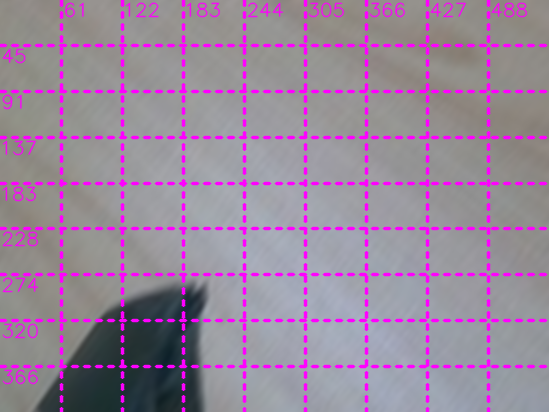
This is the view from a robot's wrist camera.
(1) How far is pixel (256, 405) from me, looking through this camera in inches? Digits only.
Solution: 7.1
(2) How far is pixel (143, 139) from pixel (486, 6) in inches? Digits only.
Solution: 3.7
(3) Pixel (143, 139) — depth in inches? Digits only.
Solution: 8.8
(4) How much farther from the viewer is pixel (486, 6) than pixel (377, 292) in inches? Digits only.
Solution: 1.6
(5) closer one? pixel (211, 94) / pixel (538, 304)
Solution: pixel (538, 304)
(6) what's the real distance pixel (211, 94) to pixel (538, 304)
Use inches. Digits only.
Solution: 3.8
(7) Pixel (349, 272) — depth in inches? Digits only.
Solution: 7.7
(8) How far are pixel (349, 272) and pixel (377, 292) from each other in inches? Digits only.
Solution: 0.3
